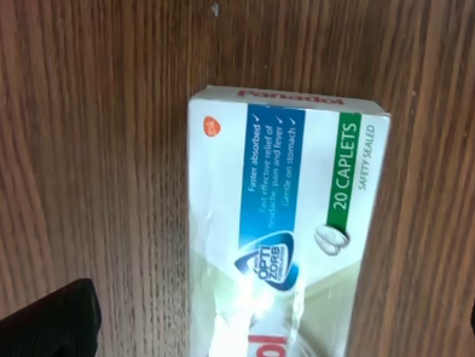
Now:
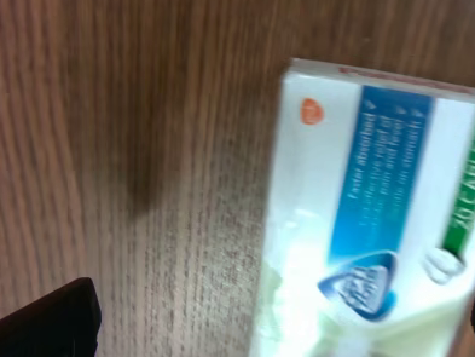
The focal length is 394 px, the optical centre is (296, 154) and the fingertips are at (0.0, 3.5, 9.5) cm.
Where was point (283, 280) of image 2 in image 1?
[207, 261]
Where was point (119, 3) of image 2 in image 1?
[64, 50]
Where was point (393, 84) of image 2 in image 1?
[276, 100]
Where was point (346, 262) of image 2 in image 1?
[253, 242]
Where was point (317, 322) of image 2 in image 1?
[238, 295]
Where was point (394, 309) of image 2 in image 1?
[298, 278]
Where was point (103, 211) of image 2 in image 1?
[65, 223]
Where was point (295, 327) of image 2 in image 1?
[222, 301]
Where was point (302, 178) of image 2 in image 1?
[211, 178]
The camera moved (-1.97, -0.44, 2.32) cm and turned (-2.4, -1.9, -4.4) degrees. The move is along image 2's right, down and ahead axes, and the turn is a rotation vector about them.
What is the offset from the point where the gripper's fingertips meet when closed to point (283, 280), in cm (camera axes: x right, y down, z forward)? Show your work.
Same point in image 1: (207, 261)
Lens distortion: small
Without the rotation = (207, 261) rotated by (2.4, 1.9, 4.4) degrees = (214, 236)
Shift in x = 214 - 283 = -69 px
Pixels from centre = 214 - 296 = -82 px
Depth = (focal length · move right - pixels from centre · move ahead) / shift = (394 · (-1.97) - (-82) · 2.32) / (-69) = (-776.18 - (-190.24)) / (-69) = -585.94 / (-69) = 8.5 cm
Right of the camera = (x - centre x) · depth / focal length = (283 - 296) · 8.5 / 394 = -0.3 cm
Down from the camera = (y - centre y) · depth / focal length = (280 - 154) · 8.5 / 394 = 2.7 cm
Offset = (right, down, depth) - fingertips = (-0.3, 2.7, 8.5) - (0.0, 3.5, 9.5) = (-0.3, -0.8, -1.0) cm
Would the fingertips close on that exact spot? maybe
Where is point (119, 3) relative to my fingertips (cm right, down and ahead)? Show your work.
Same point in image 1: (64, 50)
Lens distortion: small
Without the rotation = (64, 50) rotated by (2.4, 1.9, 4.4) degrees = (88, 17)
Shift in x = 88 - 119 = -31 px
Pixels from centre = 88 - 296 = -208 px
Depth = (focal length · move right - pixels from centre · move ahead) / shift = (394 · (-1.97) - (-208) · 2.32) / (-31) = (-776.18 - (-482.56)) / (-31) = -293.62 / (-31) = 9.5 cm
Right of the camera = (x - centre x) · depth / focal length = (119 - 296) · 9.5 / 394 = -4.3 cm
Down from the camera = (y - centre y) · depth / focal length = (3 - 154) · 9.5 / 394 = -3.6 cm
Offset = (right, down, depth) - fingertips = (-4.3, -3.6, 9.5) - (0.0, 3.5, 9.5) = (-4.3, -7.1, 0.0) cm
Would the fingertips close on that exact spot? no
